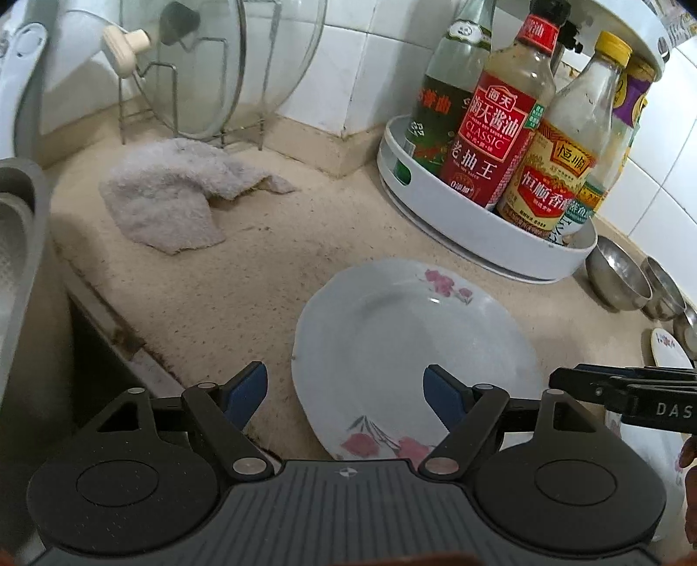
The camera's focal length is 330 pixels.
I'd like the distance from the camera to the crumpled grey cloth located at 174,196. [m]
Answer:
Approx. 0.229 m.
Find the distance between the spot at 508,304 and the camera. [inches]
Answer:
Approx. 10.8 in.
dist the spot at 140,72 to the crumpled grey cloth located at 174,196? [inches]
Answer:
Approx. 7.0 in.
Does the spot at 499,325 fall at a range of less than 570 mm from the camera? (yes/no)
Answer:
Yes.
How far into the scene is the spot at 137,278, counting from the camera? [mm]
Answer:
Approx. 204 mm.
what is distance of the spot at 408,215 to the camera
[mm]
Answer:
Approx. 324 mm.
